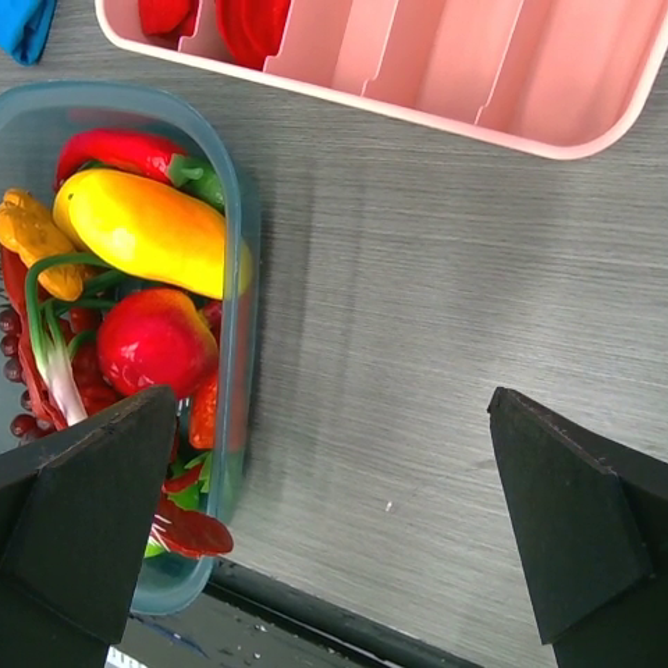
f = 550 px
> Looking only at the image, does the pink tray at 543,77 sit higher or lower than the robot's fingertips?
higher
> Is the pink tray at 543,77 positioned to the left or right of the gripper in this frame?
right
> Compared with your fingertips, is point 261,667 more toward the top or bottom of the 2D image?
bottom
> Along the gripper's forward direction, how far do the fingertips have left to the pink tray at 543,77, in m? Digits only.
0.221
